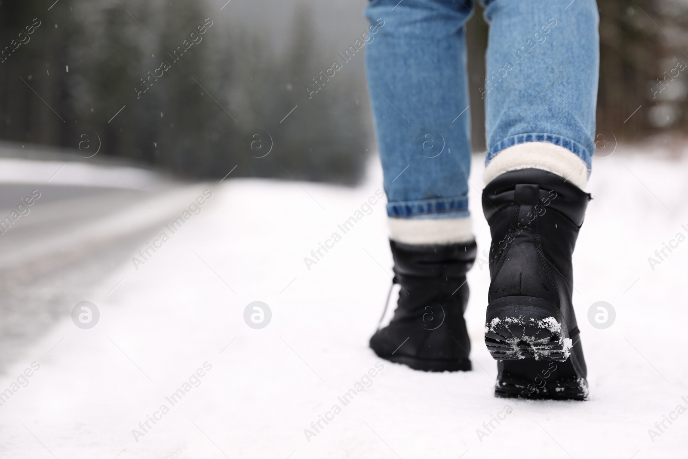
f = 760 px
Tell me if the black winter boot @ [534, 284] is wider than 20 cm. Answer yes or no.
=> no
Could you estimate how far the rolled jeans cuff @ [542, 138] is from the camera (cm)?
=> 77.5 cm
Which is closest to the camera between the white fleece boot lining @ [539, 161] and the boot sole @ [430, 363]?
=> the white fleece boot lining
